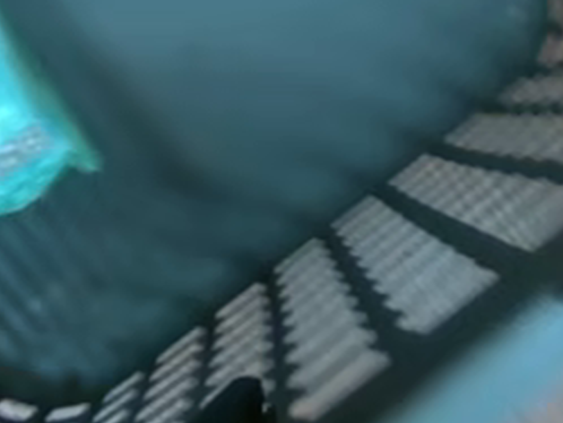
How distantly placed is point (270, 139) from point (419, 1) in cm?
11.0

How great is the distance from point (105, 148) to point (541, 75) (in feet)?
0.748

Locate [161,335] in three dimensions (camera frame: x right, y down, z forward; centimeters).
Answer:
(-6.0, 6.4, 40.2)

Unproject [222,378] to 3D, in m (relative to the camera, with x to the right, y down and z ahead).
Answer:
(-0.020, 0.061, 0.282)

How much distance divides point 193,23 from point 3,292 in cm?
16.9

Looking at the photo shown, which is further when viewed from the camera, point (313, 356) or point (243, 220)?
point (243, 220)

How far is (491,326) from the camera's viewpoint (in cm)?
16.0

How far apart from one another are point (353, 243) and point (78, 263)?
0.523 ft

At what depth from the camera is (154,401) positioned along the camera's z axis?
12.57 inches

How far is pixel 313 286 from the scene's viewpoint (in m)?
0.302

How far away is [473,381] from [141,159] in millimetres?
277

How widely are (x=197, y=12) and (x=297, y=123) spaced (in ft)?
0.255

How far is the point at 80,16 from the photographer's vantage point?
0.394 metres

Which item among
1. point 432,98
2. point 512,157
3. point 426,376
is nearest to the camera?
point 426,376

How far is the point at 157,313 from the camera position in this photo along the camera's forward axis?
405mm

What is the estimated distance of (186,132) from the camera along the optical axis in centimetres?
39.7

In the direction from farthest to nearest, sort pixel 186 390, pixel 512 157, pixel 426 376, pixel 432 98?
pixel 432 98 → pixel 186 390 → pixel 512 157 → pixel 426 376

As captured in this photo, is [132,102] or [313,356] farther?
[132,102]

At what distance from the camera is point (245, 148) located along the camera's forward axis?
396mm

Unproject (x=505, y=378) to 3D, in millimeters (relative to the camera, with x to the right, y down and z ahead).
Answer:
(48, 36, 153)

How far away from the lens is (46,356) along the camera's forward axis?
0.409 meters

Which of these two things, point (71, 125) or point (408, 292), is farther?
point (71, 125)

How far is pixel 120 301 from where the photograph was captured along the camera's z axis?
40.6 cm
